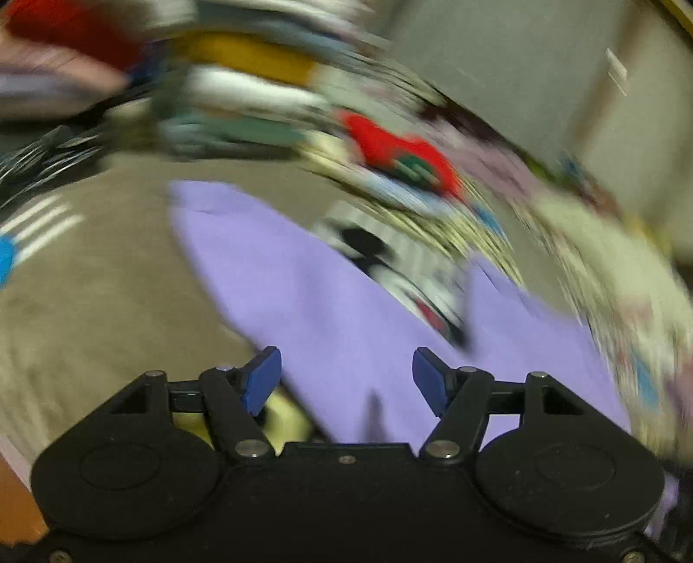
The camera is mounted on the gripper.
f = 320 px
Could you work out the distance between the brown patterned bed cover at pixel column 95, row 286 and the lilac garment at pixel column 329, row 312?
Approx. 16.8 cm
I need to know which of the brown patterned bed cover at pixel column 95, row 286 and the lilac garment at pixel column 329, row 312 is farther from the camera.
The lilac garment
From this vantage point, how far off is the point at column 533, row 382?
Approx. 8.5 cm
